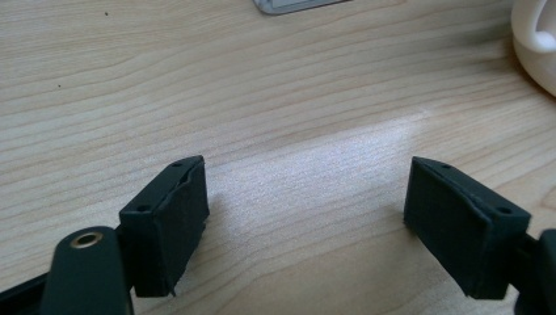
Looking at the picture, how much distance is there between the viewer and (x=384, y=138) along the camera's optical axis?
12.2cm

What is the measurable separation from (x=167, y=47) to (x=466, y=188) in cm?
14.6

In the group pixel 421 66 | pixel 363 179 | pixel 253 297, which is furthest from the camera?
pixel 421 66

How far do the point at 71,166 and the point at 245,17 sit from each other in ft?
0.38

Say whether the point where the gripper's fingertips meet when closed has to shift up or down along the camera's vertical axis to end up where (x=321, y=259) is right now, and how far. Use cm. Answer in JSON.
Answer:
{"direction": "down", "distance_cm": 2.8}

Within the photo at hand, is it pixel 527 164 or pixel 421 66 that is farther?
pixel 421 66

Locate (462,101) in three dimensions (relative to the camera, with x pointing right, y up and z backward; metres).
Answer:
(0.086, 0.026, -0.132)

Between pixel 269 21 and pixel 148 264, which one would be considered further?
pixel 269 21

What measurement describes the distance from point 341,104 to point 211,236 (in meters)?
0.08

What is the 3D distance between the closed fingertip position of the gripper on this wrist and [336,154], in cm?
1.8

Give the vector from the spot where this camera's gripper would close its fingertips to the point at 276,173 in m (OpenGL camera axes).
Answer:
(-0.010, 0.001, 0.000)

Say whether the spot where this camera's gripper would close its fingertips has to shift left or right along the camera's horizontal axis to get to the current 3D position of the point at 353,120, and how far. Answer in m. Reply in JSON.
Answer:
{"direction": "right", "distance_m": 0.024}

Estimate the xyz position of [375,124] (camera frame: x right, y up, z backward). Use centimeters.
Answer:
(4.3, 1.5, -12.6)

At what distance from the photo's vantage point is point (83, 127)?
124mm

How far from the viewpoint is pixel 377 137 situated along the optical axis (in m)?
0.12

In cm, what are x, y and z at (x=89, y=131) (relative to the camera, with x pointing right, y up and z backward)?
(-8.2, 1.1, -12.3)

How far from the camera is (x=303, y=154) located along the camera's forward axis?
118mm

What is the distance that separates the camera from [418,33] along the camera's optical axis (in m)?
0.15

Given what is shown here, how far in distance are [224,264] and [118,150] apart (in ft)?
0.22

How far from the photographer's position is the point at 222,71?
14.1 cm

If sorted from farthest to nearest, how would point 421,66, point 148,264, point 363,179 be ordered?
point 421,66 > point 363,179 > point 148,264

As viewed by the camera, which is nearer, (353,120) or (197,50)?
(353,120)

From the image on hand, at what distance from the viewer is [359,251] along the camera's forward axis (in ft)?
0.33

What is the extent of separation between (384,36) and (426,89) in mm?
41

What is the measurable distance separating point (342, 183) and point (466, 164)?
0.172 feet

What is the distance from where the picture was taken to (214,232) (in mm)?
102

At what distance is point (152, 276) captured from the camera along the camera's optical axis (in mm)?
65
